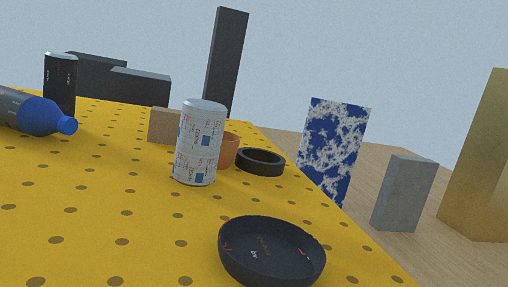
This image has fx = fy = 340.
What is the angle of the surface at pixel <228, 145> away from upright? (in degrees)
1 deg.
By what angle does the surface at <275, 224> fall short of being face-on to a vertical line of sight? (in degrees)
82 deg.
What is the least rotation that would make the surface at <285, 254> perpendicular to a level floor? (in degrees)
90 deg.
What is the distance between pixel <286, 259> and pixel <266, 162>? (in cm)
26 centimeters.
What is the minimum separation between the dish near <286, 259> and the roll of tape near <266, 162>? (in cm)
20 centimeters.
